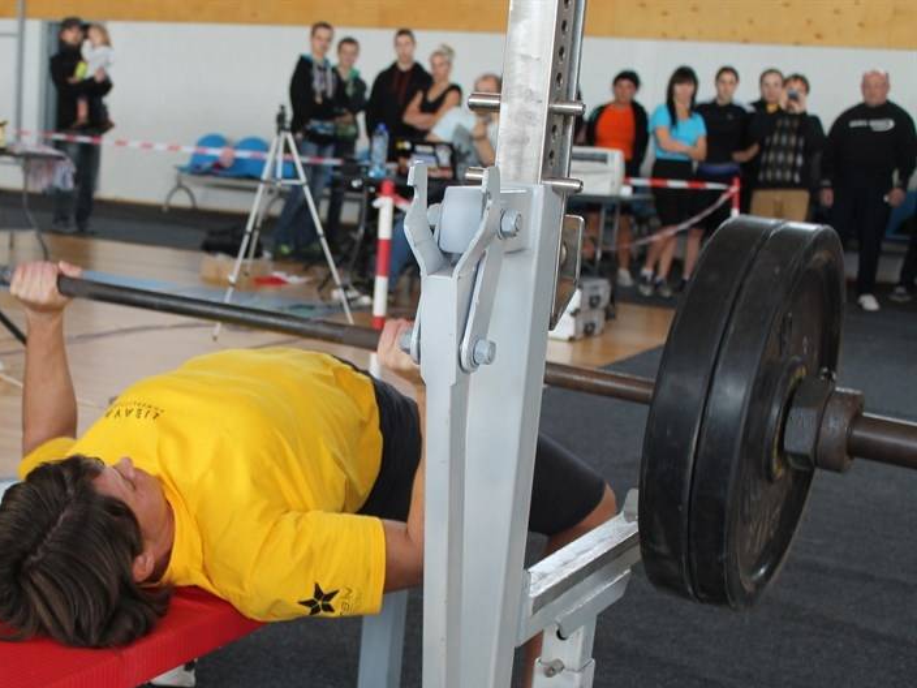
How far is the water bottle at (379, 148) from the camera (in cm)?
732.4
